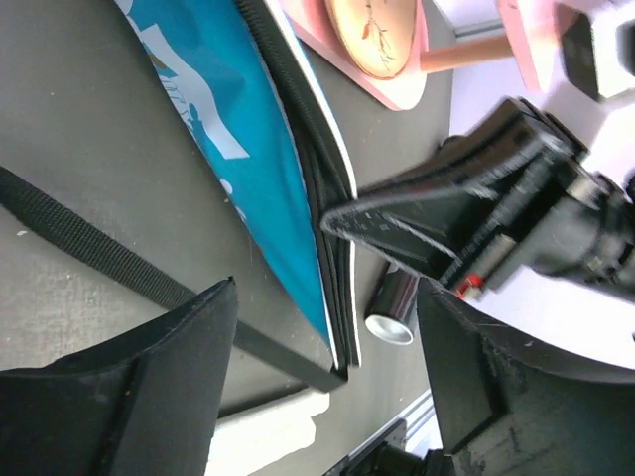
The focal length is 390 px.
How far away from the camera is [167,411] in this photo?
86 millimetres

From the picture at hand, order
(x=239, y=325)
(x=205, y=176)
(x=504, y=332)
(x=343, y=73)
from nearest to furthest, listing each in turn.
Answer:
(x=504, y=332) → (x=205, y=176) → (x=239, y=325) → (x=343, y=73)

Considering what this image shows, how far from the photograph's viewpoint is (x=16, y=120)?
7.82 inches

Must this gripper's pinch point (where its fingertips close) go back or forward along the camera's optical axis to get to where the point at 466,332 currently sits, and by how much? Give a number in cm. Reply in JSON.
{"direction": "back", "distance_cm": 5.5}

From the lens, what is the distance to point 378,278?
0.550 metres

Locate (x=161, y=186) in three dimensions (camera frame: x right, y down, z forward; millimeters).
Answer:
(-112, -36, 269)

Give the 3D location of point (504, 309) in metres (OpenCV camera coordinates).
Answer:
(0.357, 0.140, 0.757)

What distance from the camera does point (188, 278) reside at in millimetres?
293

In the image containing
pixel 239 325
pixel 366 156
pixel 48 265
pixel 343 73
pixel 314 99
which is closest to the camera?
pixel 314 99

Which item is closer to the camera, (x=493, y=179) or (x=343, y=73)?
(x=493, y=179)

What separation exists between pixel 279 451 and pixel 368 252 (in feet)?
0.866

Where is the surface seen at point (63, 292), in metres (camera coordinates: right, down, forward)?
(-0.151, 0.031, 0.223)

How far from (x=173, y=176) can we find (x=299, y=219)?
0.338 ft

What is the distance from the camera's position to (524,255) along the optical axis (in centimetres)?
19.7

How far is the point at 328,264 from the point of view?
9.77 inches

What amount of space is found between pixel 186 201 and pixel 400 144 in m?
0.383

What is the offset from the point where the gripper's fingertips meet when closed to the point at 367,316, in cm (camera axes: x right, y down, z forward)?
(5.9, 8.5, 36.9)

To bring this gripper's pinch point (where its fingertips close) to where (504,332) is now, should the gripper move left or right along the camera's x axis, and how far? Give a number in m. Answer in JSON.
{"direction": "right", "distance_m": 0.043}

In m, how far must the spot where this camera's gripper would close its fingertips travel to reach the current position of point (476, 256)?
0.099

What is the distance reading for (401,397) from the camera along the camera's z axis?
2.141ft

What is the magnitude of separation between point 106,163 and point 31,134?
0.133 ft

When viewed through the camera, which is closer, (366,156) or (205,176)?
(205,176)

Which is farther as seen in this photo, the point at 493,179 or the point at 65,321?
the point at 65,321

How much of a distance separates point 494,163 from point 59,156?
0.233 m

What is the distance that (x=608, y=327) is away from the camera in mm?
659

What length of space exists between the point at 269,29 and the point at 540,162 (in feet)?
0.431

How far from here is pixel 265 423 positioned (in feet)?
1.113
